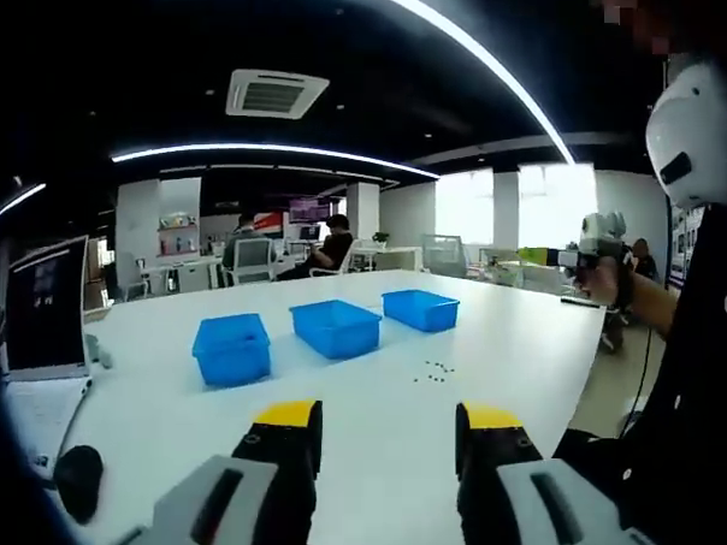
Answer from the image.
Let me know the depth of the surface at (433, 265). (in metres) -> About 2.37 m
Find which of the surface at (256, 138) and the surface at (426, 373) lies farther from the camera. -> The surface at (256, 138)
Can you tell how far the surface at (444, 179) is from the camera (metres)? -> About 4.94 m
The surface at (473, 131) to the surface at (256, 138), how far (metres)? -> About 3.19 m
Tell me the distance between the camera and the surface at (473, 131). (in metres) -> About 3.16 m
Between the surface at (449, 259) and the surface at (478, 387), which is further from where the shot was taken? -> The surface at (449, 259)
